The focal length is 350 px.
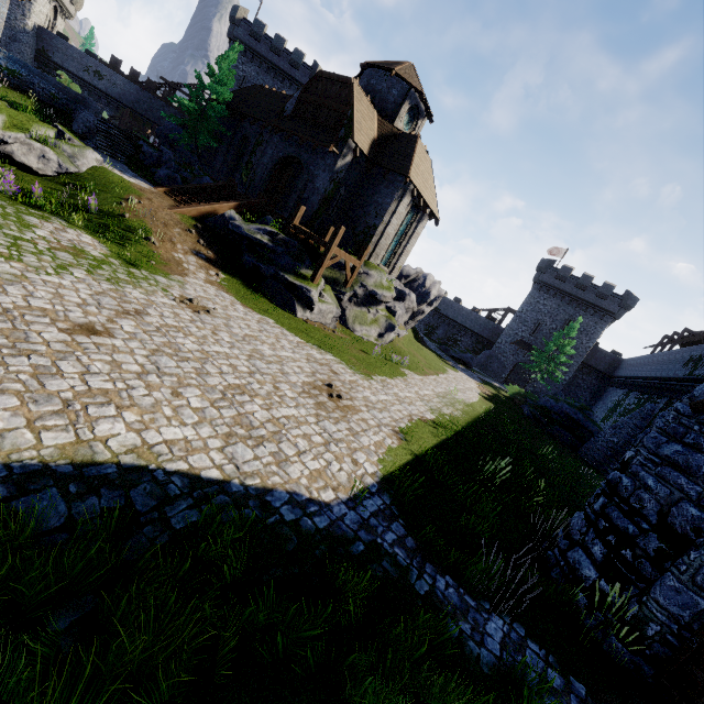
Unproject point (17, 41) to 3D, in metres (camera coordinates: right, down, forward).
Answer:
(-35.71, -33.13, 37.53)

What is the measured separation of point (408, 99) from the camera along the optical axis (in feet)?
79.0

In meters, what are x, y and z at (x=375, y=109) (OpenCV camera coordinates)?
(1.62, -16.59, 24.08)

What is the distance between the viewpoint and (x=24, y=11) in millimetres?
36938

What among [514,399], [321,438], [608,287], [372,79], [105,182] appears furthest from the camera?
[608,287]

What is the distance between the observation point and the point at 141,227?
581 inches

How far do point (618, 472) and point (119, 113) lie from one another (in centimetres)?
5928

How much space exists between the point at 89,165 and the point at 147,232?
478 centimetres

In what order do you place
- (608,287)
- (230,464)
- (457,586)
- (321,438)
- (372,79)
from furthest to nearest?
(608,287) → (372,79) → (321,438) → (457,586) → (230,464)

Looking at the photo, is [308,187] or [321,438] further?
[308,187]

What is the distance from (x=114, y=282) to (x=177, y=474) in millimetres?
7341

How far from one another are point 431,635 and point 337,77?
26.6 metres

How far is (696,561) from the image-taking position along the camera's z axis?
598 cm

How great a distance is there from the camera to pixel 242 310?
13.8 meters

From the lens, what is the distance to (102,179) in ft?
51.9

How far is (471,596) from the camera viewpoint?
246 inches

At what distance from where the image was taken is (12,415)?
4406 mm

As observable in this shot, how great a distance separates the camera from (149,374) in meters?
6.66

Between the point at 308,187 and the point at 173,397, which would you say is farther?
the point at 308,187

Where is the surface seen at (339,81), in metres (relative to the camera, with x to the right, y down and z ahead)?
(-0.77, -16.47, 21.47)

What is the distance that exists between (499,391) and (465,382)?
9.20m

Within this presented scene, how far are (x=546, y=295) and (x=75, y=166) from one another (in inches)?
1934

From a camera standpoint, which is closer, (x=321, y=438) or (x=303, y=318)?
(x=321, y=438)
